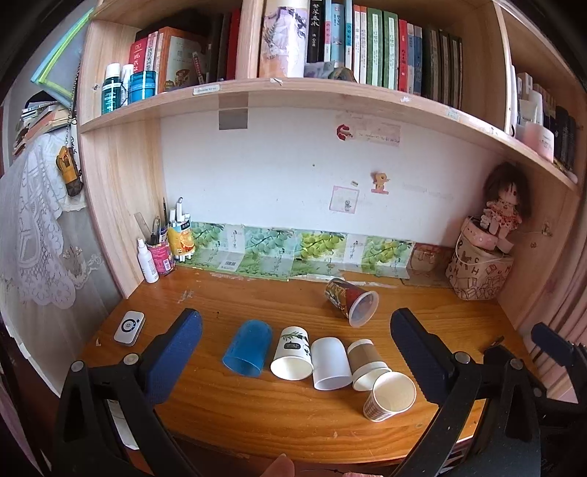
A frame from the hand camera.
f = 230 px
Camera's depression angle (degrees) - 29 degrees
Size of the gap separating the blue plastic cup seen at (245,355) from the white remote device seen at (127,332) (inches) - 8 inches
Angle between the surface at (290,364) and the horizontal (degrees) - 84 degrees
